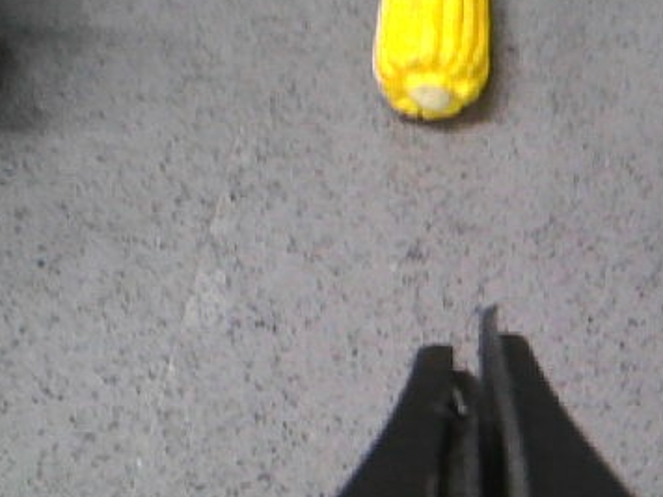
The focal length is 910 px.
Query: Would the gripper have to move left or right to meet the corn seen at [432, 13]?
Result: left
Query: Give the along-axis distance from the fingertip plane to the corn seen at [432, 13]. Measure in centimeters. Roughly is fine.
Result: 30 cm
